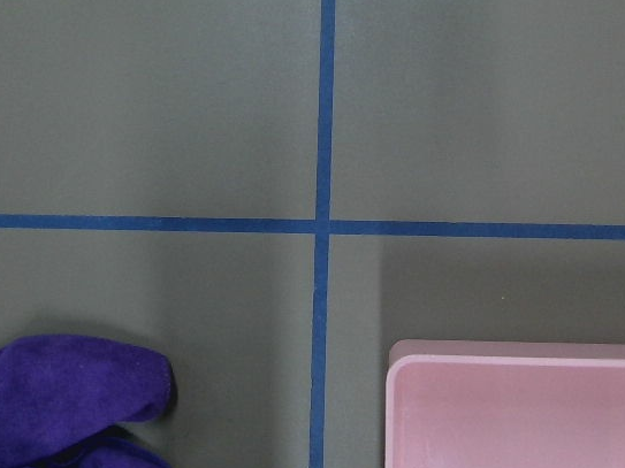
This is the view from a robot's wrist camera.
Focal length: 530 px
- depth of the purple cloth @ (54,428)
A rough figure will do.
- I'd estimate 35 centimeters.
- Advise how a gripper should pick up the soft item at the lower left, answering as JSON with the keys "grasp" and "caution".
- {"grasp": "pinch a raised fold of the fabric from above and lift slowly", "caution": "it is soft and may unfold or droop when lifted"}
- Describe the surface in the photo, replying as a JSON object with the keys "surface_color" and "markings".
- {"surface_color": "grey", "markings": "blue lines that cross"}
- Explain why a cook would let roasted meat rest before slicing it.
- Resting helps the meat hold on to its juices, so less liquid runs out when it is cut.
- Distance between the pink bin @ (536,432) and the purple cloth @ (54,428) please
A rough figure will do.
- 32 centimeters or so.
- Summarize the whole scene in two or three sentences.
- A flat grey surface is divided by two blue lines that cross near the middle. A pink plastic-looking container with a raised rim is partly visible at the bottom right, and a crumpled purple fabric item is partly visible at the bottom left. The rest of the surface is clear.
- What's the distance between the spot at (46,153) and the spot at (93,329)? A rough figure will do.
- 13 centimeters or so.
